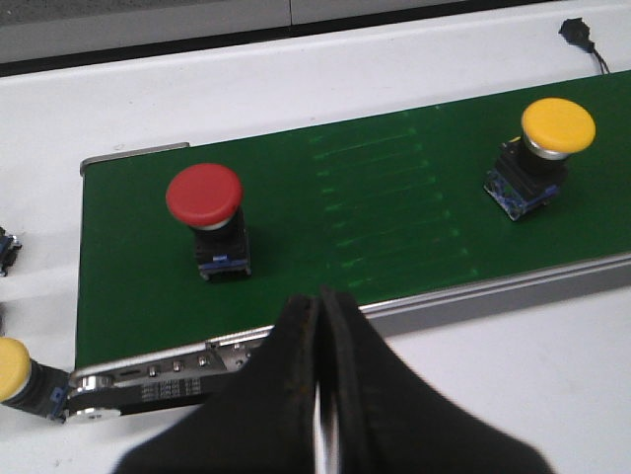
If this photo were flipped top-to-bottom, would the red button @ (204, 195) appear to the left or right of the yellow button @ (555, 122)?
left
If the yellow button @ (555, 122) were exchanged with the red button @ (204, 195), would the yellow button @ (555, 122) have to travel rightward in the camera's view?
no
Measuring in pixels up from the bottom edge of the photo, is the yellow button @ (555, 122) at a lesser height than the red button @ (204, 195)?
no
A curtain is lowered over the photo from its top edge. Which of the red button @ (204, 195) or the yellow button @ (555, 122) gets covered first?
the yellow button
